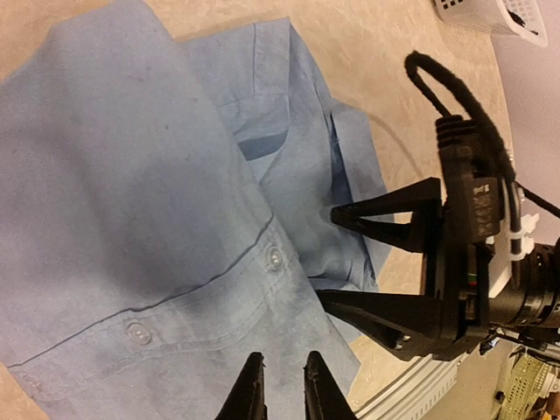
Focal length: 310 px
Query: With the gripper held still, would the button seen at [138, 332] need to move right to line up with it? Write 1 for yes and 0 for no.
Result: 1
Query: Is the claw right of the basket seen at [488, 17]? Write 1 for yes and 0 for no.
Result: 0
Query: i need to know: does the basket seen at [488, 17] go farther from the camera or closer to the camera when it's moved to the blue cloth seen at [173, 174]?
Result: closer
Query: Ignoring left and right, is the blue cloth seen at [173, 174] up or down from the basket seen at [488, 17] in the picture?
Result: down
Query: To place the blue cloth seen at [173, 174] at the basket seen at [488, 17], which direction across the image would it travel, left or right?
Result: right
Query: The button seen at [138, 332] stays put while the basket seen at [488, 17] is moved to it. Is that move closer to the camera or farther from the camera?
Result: closer
